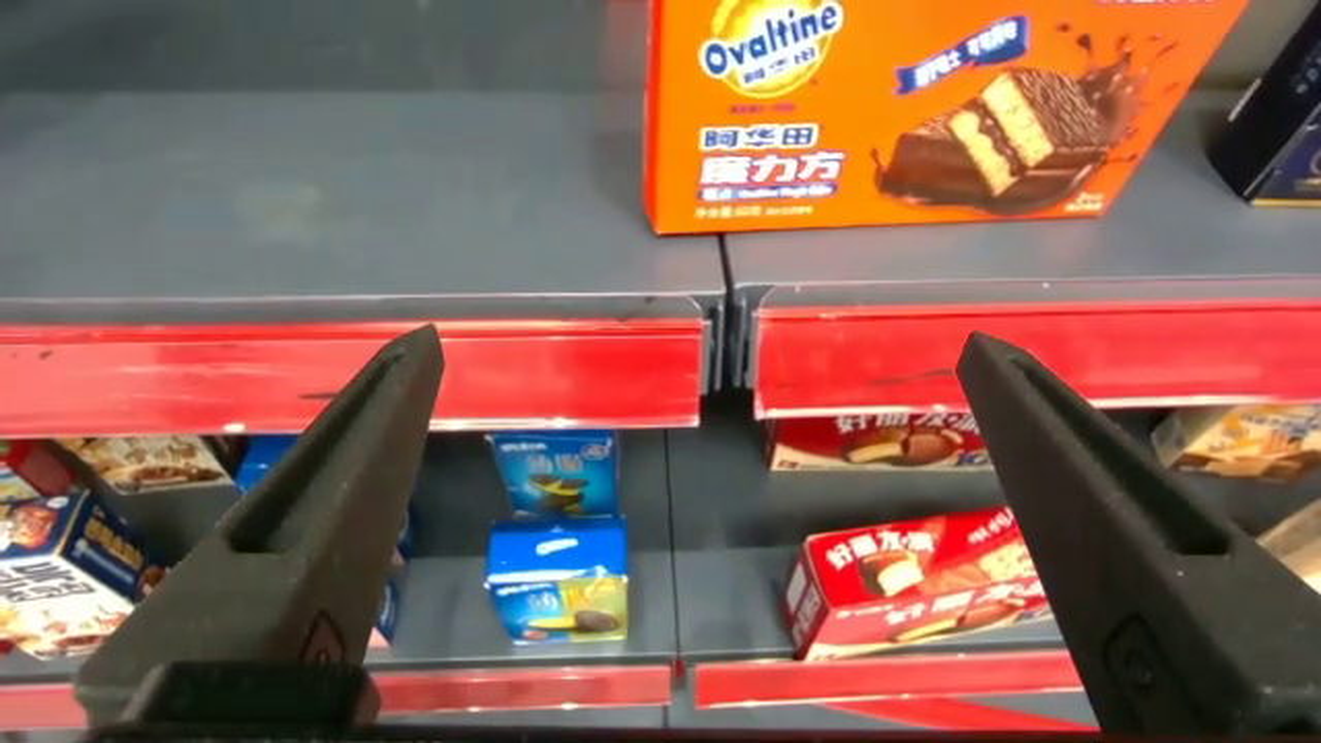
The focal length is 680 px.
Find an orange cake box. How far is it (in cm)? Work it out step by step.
Location: (851, 112)
Edges: (647, 116), (1169, 116)
Size in the image = 1169 - 647 = 522 px
Actual size: about 17.5 cm
Distance = focal length * actual size / size in the image = 680 * 17.5 / 522 = 22.8 cm
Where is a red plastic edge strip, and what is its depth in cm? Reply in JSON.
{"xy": [108, 380], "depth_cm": 22.8}
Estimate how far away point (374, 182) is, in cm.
26.9
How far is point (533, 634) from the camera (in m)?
0.517
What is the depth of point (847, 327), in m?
0.232
